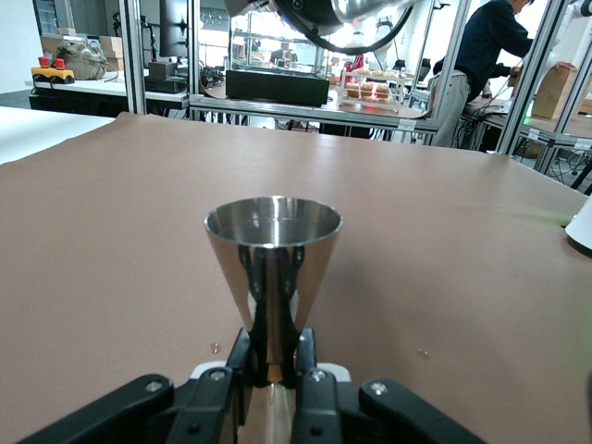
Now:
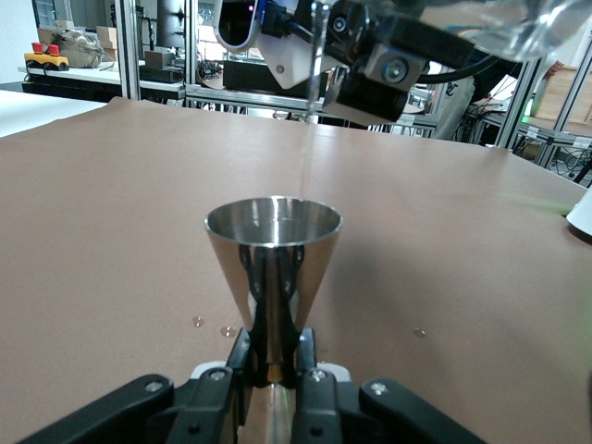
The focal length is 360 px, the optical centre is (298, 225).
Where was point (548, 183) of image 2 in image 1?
[548, 192]
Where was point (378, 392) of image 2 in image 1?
on the gripper
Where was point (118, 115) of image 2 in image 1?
[126, 131]
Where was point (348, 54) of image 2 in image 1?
moved
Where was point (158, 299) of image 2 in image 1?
[175, 324]
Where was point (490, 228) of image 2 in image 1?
[490, 242]
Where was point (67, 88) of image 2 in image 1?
[72, 100]
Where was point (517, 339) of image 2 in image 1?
[515, 357]
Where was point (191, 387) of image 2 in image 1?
on the gripper
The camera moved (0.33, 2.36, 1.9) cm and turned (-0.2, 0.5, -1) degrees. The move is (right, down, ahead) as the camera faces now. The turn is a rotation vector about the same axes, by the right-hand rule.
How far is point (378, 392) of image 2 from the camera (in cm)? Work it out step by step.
Match in image 1: it moves with the camera, so can't triangulate
Depth ≈ 10.8 cm
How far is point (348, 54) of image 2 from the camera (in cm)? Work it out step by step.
Match in image 1: it moved, so can't triangulate
Depth ≈ 22.0 cm
